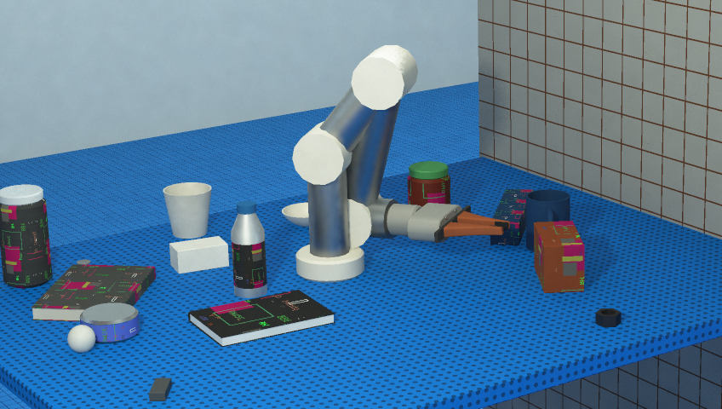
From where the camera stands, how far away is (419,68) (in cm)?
680.4

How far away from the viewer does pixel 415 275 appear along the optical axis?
280.3cm

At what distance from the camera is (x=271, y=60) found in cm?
645.8

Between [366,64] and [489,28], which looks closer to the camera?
[366,64]

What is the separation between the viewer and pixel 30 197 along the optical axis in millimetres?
2762

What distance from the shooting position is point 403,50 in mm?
2729

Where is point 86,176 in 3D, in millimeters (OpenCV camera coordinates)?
(-901, -91, 5816)

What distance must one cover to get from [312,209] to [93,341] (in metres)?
0.443

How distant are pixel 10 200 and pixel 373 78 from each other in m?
0.599

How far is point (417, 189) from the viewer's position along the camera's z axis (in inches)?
117.38

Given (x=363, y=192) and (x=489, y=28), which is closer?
(x=363, y=192)

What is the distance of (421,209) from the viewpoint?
2.793m

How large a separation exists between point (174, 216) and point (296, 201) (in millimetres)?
284

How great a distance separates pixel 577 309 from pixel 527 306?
76mm

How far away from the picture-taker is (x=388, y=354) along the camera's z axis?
248.8 cm

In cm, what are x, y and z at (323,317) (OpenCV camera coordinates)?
(-5.6, 16.6, 260.1)

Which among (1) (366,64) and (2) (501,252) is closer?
(1) (366,64)
